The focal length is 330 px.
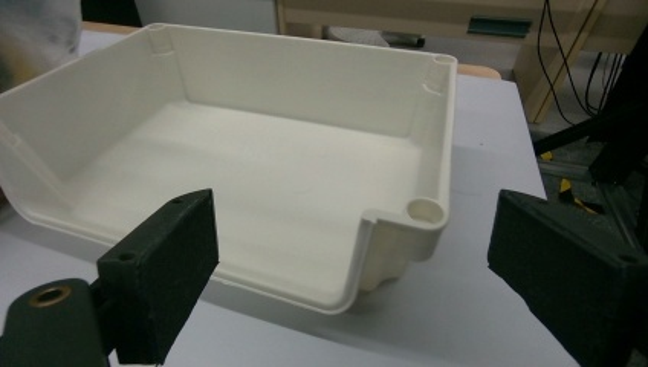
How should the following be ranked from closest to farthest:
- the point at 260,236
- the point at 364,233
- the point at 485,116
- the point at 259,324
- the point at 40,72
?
the point at 364,233 → the point at 259,324 → the point at 260,236 → the point at 40,72 → the point at 485,116

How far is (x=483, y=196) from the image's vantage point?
263mm

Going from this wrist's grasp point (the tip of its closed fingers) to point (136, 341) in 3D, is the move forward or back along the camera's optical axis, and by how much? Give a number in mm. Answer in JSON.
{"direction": "back", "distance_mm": 48}

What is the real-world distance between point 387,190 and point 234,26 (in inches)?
59.69

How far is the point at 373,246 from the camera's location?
0.479 ft

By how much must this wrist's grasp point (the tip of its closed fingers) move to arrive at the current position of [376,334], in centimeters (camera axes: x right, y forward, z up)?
(2.0, 6.7, -7.5)

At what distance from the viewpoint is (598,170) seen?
3.903 feet

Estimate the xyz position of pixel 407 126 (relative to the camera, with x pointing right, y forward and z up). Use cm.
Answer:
(8.0, 31.6, 5.4)

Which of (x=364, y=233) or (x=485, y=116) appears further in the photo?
(x=485, y=116)

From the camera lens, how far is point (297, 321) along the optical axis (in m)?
0.184

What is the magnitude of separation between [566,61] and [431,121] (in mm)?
1326

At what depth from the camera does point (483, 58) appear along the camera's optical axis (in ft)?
6.260

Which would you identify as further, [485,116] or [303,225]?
[485,116]

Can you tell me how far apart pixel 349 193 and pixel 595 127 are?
1200 mm

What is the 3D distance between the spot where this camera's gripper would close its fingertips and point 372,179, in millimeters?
166

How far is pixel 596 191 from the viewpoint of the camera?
3.820 feet

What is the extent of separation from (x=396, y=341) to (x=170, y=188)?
206 millimetres

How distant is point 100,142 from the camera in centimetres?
29.5

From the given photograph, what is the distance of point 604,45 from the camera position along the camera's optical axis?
117.0 cm

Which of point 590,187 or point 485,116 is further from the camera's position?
point 590,187

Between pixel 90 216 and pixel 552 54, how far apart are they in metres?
1.540

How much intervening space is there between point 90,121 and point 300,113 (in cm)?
18.6

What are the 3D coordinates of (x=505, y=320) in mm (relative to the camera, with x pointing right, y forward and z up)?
(104, 188, -78)

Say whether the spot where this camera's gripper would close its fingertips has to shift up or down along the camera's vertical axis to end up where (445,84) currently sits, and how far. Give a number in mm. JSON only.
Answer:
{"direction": "up", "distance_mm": 83}

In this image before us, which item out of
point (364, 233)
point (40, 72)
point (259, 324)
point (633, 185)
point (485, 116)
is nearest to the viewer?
point (364, 233)

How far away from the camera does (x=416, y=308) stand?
0.635 feet

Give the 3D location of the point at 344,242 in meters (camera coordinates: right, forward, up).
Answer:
(0.014, 0.226, -0.040)
